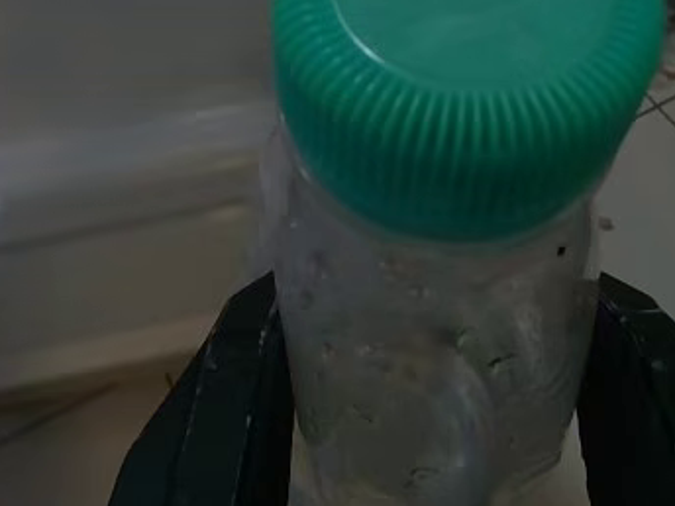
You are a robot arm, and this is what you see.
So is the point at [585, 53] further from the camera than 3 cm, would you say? Yes
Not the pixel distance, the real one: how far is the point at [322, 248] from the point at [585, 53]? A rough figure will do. About 3 cm
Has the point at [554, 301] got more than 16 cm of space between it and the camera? No
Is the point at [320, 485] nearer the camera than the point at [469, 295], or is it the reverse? The point at [469, 295]
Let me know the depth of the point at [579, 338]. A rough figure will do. About 8 cm
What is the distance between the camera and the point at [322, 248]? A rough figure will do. About 8 cm
